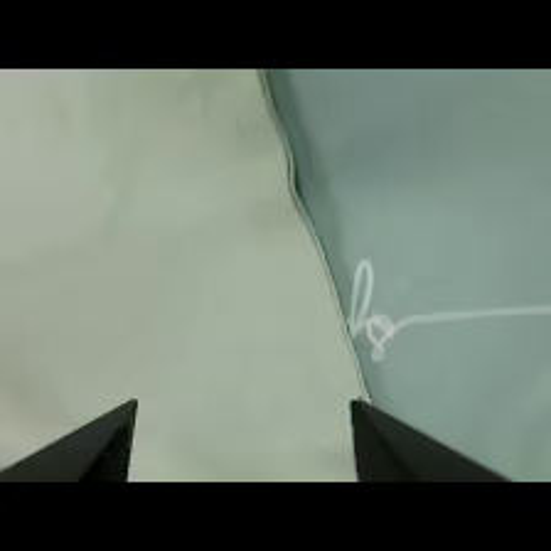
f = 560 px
Ranking point (478, 232) and point (18, 261) by distance from the camera, which comes out farther?
Point (18, 261).
Ranking point (463, 321) and point (242, 348) by distance from the camera, which comes out farther?
Point (242, 348).
Ranking point (370, 271) and point (57, 271) by distance from the camera, which comes out farther?
Point (57, 271).
What's the range from the camera to point (212, 316)? No need to be exact.
Approximately 29cm.
How far apart are point (370, 271) and point (212, 316) in real space, point to point? No need to be exact.
Approximately 9cm.
What is the Euclidean distance between point (242, 348) and point (57, 271)? No need to be exact.
Approximately 13cm.
Checking: how far is point (463, 321) from point (18, 261)? No need to be exact.
Approximately 26cm.
